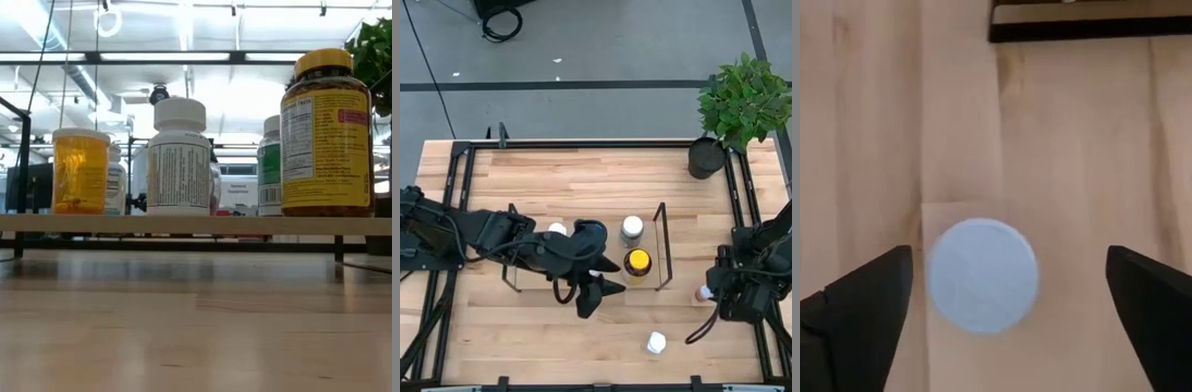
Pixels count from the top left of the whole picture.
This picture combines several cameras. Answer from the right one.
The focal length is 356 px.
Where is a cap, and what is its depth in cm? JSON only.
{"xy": [983, 276], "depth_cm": 11.7}
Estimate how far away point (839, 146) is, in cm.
19.3
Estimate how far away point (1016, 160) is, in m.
0.196
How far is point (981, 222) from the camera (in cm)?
11.8
